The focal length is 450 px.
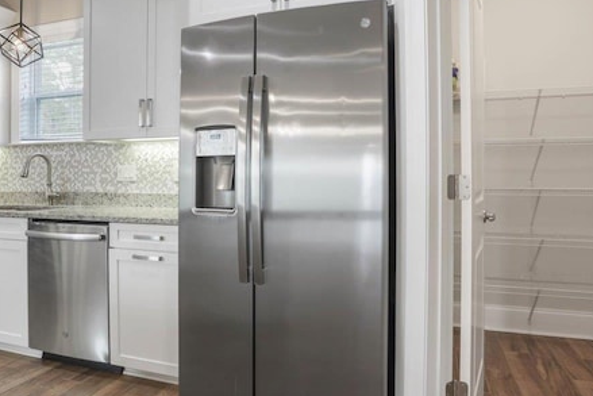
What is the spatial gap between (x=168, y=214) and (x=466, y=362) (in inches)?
70.2

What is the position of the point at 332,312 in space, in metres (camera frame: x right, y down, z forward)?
(0.14, 0.45, 1.78)

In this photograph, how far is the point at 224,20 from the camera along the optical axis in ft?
6.49

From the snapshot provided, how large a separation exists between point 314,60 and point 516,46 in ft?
7.76

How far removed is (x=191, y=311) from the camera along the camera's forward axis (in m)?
2.04

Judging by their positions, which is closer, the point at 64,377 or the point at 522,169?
the point at 64,377

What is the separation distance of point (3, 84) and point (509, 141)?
395cm

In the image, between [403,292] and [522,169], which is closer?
[403,292]

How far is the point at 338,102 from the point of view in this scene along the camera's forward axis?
176cm

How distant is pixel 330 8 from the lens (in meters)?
1.78

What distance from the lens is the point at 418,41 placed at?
5.13 ft

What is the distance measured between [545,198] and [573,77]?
0.90 meters

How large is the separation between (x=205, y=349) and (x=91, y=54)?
7.06 feet

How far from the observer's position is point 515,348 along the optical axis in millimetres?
3119

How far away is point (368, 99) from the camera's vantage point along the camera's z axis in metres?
1.72

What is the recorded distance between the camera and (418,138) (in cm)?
158

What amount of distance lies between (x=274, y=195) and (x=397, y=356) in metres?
0.81

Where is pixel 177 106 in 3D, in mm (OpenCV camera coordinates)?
(-745, -575, 2795)

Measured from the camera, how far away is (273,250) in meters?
1.86

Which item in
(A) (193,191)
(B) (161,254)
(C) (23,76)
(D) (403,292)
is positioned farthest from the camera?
(C) (23,76)

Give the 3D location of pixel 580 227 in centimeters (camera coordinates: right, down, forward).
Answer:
(208, 22, 334)

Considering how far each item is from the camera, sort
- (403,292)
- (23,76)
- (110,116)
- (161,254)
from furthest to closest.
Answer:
1. (23,76)
2. (110,116)
3. (161,254)
4. (403,292)
